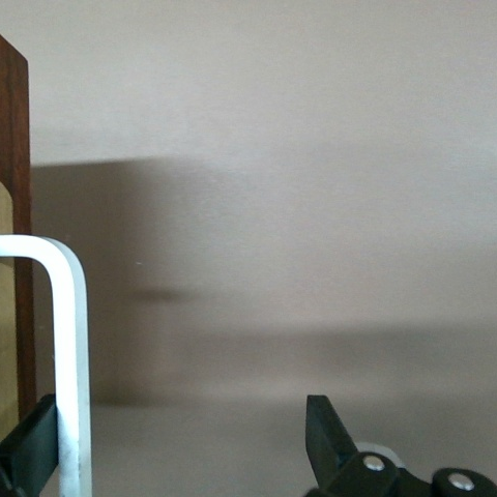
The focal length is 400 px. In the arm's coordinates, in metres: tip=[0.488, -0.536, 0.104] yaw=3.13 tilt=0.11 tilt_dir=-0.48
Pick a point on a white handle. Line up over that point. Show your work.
White handle: at (62, 266)
Where the gripper would land: (215, 336)
Gap right in the image: about -0.038 m
Gap up in the image: about 0.060 m
Image right, in the arm's axes = (cos(yaw), sin(yaw)) = (cos(3.13), sin(3.13)) = (-1.000, 0.012)
Image up, in the arm's axes = (-sin(yaw), cos(yaw)) = (-0.012, -1.000)
Move = gap right * image right + gap up * image up = -0.038 * (-1.000, 0.012) + 0.060 * (-0.012, -1.000) = (0.037, -0.060) m
Goal = tip + move = (0.488, -0.536) + (0.037, -0.060) = (0.525, -0.596) m
Length of the move = sqrt(0.037^2 + (-0.060)^2) = 0.070 m
Lined up before moving (within 0.02 m)? 0.070 >= 0.02, so no
